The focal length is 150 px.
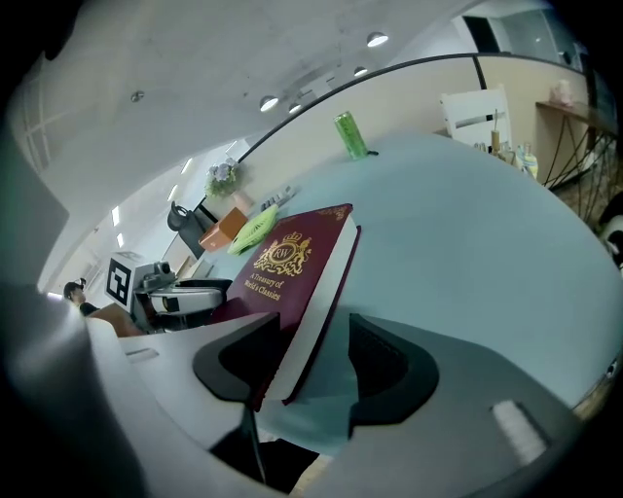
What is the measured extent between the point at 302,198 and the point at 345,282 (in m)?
0.324

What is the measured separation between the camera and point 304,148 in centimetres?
62.3

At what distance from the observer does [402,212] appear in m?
0.184

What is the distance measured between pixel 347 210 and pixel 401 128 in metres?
0.660

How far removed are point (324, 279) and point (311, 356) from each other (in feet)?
0.251

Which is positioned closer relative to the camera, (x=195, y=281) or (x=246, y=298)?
(x=246, y=298)

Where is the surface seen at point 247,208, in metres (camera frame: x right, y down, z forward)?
(-0.393, -0.193, 0.815)

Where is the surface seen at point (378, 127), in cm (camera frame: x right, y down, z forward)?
(28.0, -49.6, 51.6)

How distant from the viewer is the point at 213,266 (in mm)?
475

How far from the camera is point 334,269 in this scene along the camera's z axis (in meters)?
0.146

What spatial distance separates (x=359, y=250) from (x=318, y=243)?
0.195ft

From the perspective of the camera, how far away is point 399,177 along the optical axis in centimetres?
24.4

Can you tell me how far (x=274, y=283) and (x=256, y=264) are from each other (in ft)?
0.130

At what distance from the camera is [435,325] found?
0.279ft

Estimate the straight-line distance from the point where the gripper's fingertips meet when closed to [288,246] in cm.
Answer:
6.4

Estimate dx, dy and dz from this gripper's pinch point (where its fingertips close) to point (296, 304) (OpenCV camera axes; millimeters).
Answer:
(-8, 3, 15)

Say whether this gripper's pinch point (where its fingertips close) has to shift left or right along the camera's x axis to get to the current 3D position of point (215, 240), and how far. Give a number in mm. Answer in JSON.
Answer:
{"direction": "left", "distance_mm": 418}

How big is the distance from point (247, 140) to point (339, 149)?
208.92 inches

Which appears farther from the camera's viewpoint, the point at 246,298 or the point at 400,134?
the point at 400,134

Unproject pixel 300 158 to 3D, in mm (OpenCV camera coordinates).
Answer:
(-67, -405, 657)

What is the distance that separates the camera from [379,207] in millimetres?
218

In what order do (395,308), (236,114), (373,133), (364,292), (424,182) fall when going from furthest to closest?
(236,114), (373,133), (424,182), (364,292), (395,308)

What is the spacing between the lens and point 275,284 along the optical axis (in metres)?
0.124

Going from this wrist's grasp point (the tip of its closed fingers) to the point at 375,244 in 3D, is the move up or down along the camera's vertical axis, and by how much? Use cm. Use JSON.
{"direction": "up", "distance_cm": 4.9}

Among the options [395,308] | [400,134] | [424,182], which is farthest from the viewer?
[400,134]

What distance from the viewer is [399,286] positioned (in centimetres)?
12.4

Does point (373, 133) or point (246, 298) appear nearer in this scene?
point (246, 298)
